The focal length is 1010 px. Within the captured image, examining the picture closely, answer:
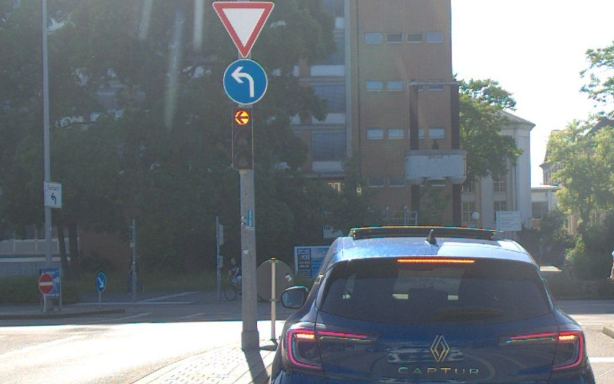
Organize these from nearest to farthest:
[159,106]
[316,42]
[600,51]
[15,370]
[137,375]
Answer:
1. [137,375]
2. [15,370]
3. [159,106]
4. [316,42]
5. [600,51]

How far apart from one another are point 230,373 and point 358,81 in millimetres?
69943

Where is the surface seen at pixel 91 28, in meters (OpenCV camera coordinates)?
(-10.82, -7.85, 53.14)

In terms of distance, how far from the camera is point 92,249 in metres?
67.9

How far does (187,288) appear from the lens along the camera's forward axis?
5129 cm

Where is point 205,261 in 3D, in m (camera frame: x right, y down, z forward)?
(-6.18, 4.09, 63.01)

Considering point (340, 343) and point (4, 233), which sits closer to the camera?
point (340, 343)

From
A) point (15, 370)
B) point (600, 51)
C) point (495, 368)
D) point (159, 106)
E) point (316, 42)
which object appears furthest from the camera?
point (600, 51)

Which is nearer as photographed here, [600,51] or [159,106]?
[159,106]

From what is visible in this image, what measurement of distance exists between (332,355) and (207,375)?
246 inches

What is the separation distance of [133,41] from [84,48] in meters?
2.42

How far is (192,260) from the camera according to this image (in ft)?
189

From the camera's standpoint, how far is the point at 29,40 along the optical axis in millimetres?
53122

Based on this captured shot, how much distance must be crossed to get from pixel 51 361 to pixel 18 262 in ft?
184

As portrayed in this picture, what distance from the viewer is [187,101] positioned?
168ft

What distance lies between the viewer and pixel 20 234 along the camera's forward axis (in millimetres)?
60015

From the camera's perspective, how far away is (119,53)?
50783 millimetres

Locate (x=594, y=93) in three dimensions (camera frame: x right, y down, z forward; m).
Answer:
(20.31, -6.69, 69.80)

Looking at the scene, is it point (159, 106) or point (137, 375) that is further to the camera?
point (159, 106)

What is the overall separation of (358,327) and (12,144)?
49.1 metres

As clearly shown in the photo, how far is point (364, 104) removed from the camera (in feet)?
262

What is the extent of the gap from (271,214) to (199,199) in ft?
13.6

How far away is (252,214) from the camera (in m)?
56.7
